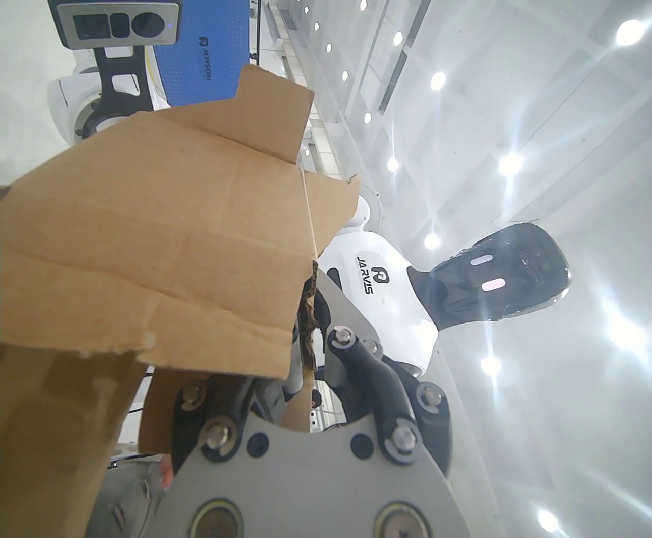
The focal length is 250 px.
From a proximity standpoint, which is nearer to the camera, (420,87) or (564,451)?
(564,451)

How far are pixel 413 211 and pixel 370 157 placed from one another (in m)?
1.73

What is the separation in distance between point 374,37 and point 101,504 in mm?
6854

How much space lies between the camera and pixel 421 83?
4118 millimetres

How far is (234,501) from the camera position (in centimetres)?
4.6

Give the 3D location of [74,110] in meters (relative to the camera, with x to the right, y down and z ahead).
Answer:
(-0.211, -0.145, 0.196)

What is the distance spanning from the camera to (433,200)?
4.38 meters

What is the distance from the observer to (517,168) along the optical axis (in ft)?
10.60

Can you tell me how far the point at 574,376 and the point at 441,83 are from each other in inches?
182.67

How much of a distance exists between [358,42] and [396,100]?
1716 millimetres

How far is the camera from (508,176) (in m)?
3.35

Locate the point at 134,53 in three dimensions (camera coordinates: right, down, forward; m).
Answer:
(-0.125, -0.155, 0.156)

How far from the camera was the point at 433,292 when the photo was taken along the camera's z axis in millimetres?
496

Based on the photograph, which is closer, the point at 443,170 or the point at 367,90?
the point at 443,170

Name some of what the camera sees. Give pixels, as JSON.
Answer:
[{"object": "cardboard wall", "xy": [153, 230]}]

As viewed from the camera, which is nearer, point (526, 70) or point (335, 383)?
point (335, 383)

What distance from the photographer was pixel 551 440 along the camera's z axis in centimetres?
274.3

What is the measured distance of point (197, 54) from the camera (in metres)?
2.24
